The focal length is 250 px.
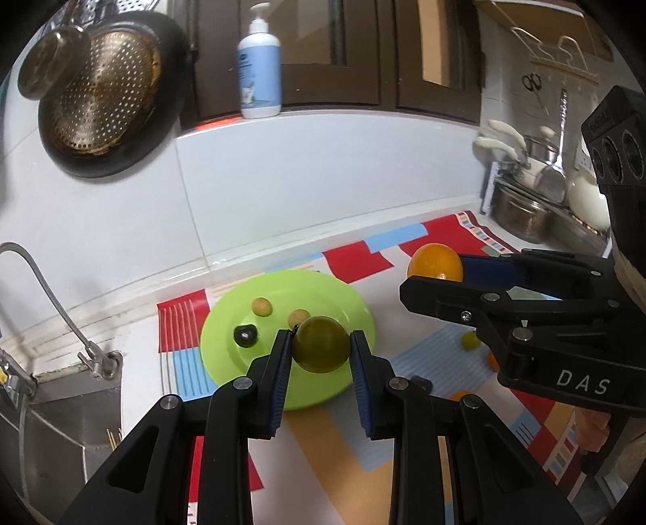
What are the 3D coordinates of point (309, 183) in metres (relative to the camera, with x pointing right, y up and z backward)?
(-0.016, 0.139, -0.363)

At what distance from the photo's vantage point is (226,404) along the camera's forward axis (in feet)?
0.218

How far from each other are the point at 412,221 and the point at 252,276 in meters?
0.339

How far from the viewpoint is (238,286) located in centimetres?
35.3

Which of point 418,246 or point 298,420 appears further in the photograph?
point 418,246

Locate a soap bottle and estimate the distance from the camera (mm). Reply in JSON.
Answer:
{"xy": [258, 64], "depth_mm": 228}

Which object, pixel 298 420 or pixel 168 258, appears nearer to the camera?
pixel 298 420

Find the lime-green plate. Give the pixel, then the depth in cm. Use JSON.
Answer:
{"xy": [225, 323], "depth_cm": 30.6}

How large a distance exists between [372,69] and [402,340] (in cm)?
47.0

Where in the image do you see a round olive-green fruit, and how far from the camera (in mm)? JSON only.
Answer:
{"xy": [320, 344], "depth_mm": 108}

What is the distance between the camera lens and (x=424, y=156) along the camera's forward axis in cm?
42.8

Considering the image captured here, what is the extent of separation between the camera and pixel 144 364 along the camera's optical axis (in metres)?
0.262

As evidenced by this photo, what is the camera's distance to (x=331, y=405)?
232 millimetres

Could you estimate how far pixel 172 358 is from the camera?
0.263m

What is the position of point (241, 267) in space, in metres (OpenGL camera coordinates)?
(-0.122, 0.010, -0.374)

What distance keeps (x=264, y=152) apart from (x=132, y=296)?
0.299 meters

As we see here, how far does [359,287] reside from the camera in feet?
1.237

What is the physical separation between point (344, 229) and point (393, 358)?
9.52 inches

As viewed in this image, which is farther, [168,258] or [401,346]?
[168,258]

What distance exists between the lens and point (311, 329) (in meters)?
0.112
